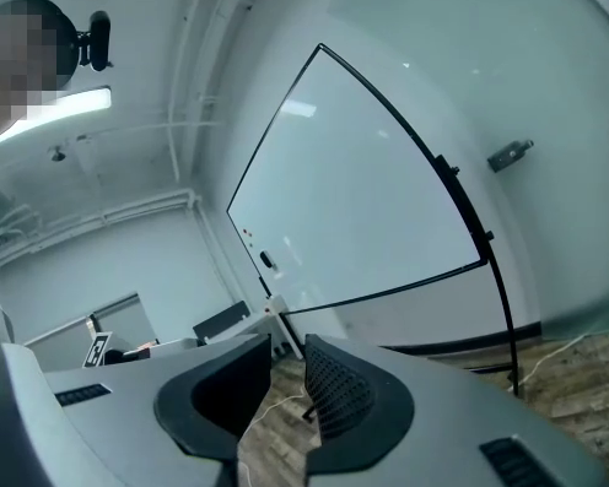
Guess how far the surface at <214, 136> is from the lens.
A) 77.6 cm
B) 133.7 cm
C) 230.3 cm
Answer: C
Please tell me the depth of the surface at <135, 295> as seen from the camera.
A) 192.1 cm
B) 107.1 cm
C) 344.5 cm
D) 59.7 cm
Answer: A
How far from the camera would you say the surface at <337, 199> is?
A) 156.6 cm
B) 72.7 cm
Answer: B
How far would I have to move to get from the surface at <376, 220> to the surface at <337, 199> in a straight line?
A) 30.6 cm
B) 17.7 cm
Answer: B
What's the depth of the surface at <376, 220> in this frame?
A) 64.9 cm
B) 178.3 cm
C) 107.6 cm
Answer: A
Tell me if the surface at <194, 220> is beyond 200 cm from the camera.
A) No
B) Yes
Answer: B
